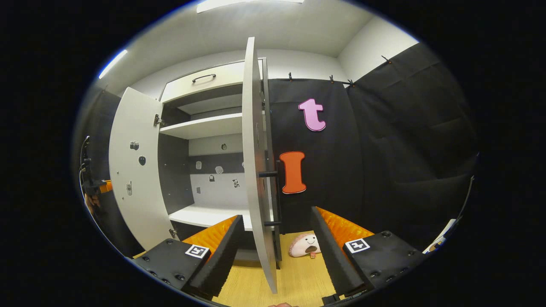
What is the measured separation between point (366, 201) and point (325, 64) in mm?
984

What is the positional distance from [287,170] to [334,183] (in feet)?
0.642

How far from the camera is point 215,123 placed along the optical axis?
0.943 feet

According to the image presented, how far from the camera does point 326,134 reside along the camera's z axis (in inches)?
19.46

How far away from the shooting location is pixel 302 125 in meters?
0.491

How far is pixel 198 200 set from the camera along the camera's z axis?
0.402 meters

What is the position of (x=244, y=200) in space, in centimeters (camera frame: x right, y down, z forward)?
(-9.3, 15.7, 40.6)

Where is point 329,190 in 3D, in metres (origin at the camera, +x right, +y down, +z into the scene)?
(0.218, 0.150, 0.485)

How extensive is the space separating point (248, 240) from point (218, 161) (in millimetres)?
296

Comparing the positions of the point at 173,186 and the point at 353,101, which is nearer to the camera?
the point at 173,186

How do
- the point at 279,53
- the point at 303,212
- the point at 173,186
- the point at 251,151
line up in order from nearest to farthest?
the point at 251,151, the point at 173,186, the point at 303,212, the point at 279,53

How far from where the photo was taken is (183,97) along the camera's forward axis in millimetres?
266

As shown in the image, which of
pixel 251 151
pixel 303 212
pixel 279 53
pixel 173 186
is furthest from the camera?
pixel 279 53

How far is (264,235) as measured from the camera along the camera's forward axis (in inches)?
4.36

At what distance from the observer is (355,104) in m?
0.517

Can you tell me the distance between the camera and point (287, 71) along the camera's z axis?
662 millimetres

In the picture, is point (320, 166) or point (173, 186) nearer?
point (173, 186)

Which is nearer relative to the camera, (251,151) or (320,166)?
(251,151)

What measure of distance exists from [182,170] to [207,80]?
1.032ft

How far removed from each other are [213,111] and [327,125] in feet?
1.398

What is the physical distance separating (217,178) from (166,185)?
0.558 feet

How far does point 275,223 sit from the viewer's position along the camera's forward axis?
12.8cm

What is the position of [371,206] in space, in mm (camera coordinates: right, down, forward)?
(425, 246, 448)
